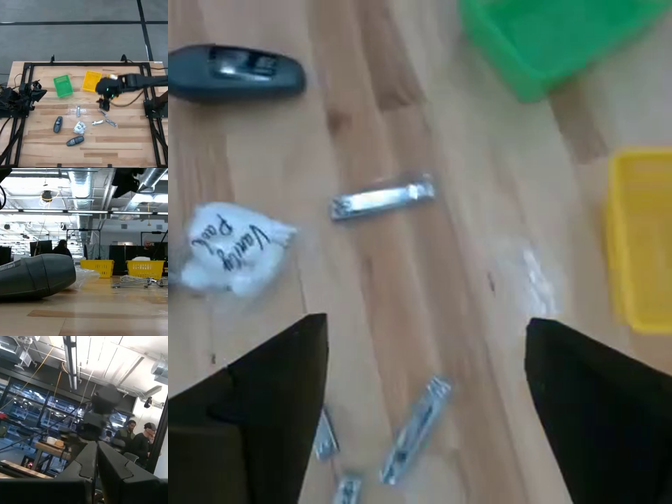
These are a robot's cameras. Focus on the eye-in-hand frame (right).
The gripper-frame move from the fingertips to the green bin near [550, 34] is 12cm right, 9cm up and 31cm forward.
